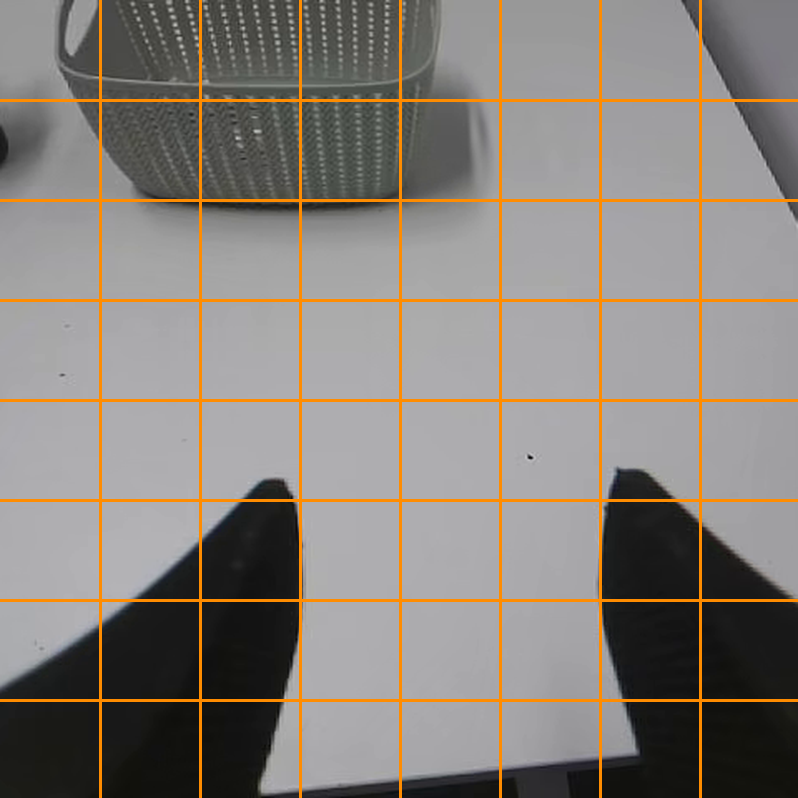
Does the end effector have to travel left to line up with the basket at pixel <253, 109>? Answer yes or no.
Yes
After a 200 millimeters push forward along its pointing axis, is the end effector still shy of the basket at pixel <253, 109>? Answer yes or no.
Yes
